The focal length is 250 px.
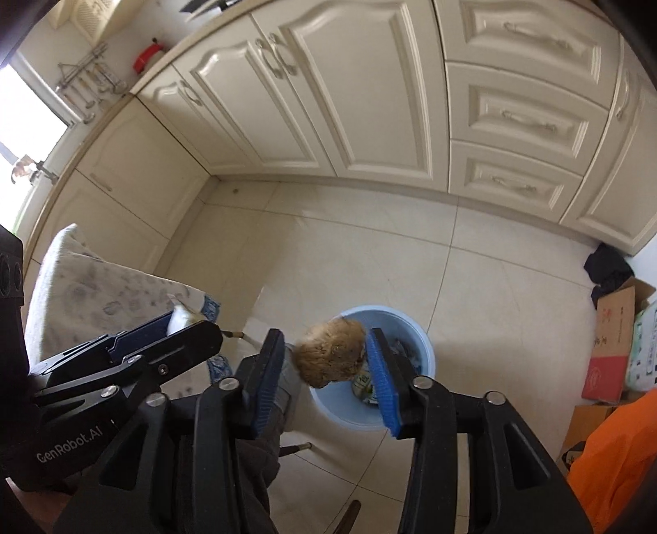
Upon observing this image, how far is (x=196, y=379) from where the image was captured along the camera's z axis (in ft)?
0.864

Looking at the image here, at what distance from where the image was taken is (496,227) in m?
0.700

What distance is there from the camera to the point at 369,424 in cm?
44.2

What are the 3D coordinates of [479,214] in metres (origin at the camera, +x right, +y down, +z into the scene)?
(0.543, -0.189, 0.737)

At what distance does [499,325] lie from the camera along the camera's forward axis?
600 millimetres

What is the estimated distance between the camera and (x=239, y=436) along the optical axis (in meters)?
0.061

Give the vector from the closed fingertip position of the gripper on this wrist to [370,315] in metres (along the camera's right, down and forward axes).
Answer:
(0.104, 0.062, 0.402)

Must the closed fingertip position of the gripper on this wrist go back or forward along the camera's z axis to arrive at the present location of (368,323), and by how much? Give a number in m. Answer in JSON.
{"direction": "forward", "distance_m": 0.429}

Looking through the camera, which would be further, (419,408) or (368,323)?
(368,323)

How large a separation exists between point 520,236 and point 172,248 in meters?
1.577

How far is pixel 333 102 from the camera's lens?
0.589m

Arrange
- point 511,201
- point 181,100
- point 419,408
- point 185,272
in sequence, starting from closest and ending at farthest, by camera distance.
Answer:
point 419,408 < point 511,201 < point 181,100 < point 185,272

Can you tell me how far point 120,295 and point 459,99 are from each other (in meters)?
0.740

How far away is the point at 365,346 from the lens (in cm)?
10.9

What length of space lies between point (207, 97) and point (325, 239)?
69.9 cm

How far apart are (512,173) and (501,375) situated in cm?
57.1

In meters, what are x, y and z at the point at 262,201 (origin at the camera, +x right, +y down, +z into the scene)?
(-0.271, -0.309, 1.101)

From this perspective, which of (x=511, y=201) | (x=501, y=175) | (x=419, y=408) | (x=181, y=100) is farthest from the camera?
(x=181, y=100)

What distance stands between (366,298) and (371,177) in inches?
16.70

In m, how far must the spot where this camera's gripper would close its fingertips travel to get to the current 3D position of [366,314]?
0.413

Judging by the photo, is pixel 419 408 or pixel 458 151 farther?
pixel 458 151

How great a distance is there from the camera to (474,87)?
14.41 inches

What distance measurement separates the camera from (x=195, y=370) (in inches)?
10.62

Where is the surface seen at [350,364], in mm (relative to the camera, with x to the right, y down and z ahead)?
(13, 43, 108)

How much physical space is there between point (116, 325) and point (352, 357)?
319 mm

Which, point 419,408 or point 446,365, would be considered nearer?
point 419,408

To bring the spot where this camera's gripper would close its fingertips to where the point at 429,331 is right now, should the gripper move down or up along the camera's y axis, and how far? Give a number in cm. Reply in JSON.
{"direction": "down", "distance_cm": 14.4}
